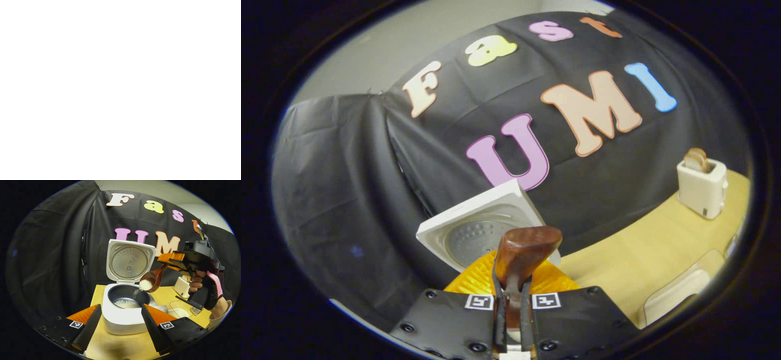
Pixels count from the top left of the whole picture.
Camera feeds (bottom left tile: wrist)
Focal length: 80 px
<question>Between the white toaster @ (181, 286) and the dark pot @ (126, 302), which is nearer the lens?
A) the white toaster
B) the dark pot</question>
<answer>B) the dark pot</answer>
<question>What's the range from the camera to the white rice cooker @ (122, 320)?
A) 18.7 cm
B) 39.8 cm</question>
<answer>A) 18.7 cm</answer>
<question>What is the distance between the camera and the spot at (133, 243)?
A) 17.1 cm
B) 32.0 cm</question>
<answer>B) 32.0 cm</answer>
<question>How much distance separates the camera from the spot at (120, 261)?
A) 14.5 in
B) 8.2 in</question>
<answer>A) 14.5 in</answer>
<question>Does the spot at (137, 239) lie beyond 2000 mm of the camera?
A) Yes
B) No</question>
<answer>B) No</answer>
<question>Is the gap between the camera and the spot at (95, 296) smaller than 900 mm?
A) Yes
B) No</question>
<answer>A) Yes</answer>
